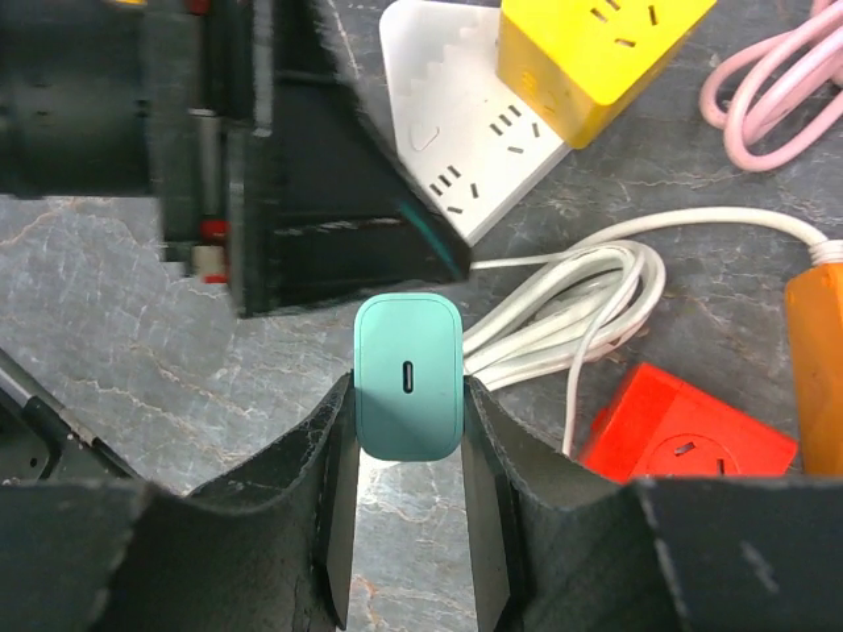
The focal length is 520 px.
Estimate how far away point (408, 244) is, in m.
0.17
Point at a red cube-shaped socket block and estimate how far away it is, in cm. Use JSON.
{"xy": [663, 428], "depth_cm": 19.2}
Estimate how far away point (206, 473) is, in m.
0.32
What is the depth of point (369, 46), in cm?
32.6
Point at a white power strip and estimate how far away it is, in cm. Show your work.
Location: (472, 144)
Opposite edges: (396, 141), (506, 86)
Size in pixels = √((506 - 396)² + (141 - 86)²) = 123 px
Actual size ≈ 6.1 cm
Distance from the camera = focal length · actual size / size in pixels = 520 · 6.1 / 123 = 25.8 cm
